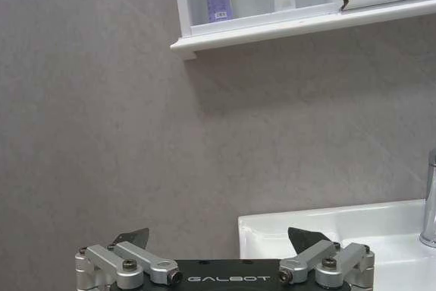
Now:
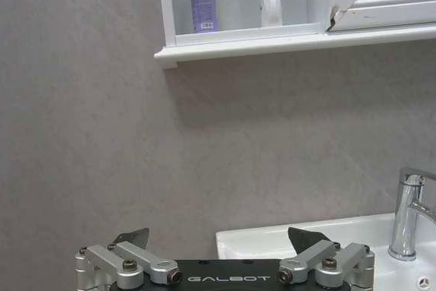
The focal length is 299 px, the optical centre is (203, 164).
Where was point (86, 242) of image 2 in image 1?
[118, 225]
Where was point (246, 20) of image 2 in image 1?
[261, 8]
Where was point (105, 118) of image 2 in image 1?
[132, 109]
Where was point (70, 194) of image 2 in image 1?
[104, 180]
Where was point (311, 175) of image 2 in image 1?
[334, 159]
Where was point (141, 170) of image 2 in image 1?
[166, 157]
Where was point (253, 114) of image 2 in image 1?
[272, 99]
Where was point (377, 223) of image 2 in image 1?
[408, 209]
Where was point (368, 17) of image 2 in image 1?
out of view
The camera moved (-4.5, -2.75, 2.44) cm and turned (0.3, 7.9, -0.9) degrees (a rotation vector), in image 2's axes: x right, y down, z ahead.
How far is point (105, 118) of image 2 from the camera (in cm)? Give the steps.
In image 1: (132, 109)
Lens distortion: small
Corrected for the turn = (132, 109) rotated by (-0.3, -7.9, 0.9) degrees = (88, 107)
Shift in x = 88 − 105 = -17 px
Pixels from centre = 88 − 203 = -115 px
Depth = (focal length × move right − pixels from centre × move ahead) ÷ shift = (299 × (-4.5) − (-115) × 2.44) ÷ (-17) = (-1345.5 − (-280.6)) ÷ (-17) = -1064.9 ÷ (-17) = 62.6 cm
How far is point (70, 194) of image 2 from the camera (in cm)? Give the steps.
In image 1: (104, 180)
Lens distortion: small
Corrected for the turn = (104, 180) rotated by (-0.3, -7.9, 0.9) degrees = (55, 181)
Shift in x = 55 − 70 = -15 px
Pixels from centre = 55 − 203 = -148 px
Depth = (focal length × move right − pixels from centre × move ahead) ÷ shift = (299 × (-4.5) − (-148) × 2.44) ÷ (-15) = (-1345.5 − (-361.12)) ÷ (-15) = -984.38 ÷ (-15) = 65.6 cm
